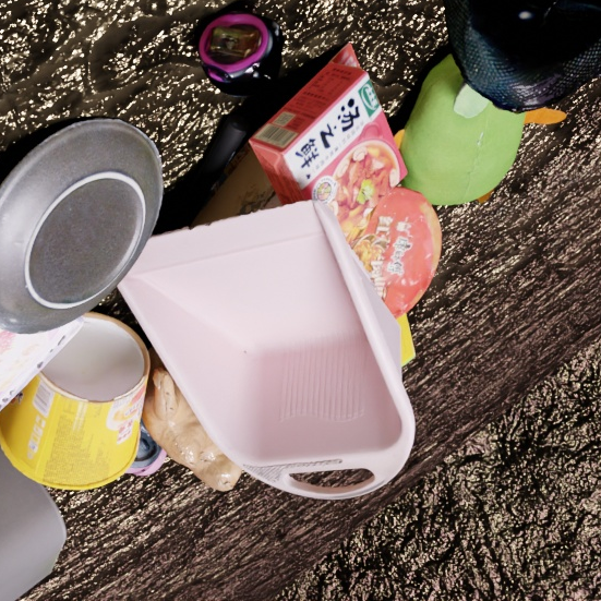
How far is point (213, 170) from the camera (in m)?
0.833
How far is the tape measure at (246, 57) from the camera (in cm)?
69.2
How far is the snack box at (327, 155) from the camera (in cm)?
81.5
